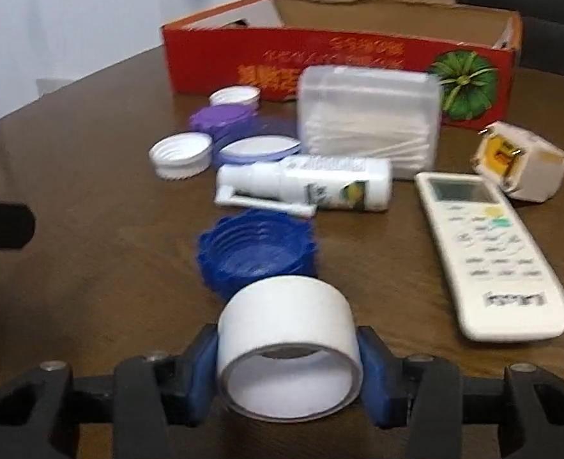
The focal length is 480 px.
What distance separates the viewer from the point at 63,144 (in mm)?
391

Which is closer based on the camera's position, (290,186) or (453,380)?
(453,380)

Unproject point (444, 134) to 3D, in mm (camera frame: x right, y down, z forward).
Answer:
(126, -73, 349)

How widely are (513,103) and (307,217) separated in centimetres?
27.7

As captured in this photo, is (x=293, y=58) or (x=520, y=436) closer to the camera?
(x=520, y=436)

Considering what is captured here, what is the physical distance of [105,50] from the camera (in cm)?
106.0

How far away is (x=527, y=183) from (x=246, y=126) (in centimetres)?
20.5

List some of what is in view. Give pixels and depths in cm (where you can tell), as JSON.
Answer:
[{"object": "red cardboard tray", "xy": [341, 56]}, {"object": "white spray bottle", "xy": [307, 185], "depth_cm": 25.8}, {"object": "white remote", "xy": [495, 252], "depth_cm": 19.6}, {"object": "blue cap", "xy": [256, 252], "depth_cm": 22.7}, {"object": "white tape roll", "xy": [288, 325], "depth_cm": 11.8}]

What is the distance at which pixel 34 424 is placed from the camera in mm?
65

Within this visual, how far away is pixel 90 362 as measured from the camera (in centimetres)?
18.9

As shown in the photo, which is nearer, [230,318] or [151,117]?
[230,318]

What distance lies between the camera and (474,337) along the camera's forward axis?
0.541ft

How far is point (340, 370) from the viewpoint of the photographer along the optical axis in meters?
0.136

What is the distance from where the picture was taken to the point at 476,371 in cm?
17.1

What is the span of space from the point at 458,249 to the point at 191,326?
0.123m

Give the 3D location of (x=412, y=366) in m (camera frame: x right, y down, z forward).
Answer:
(0.028, 0.030, 0.097)

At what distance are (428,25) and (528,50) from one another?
0.132 metres

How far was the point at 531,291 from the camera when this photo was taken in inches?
6.76
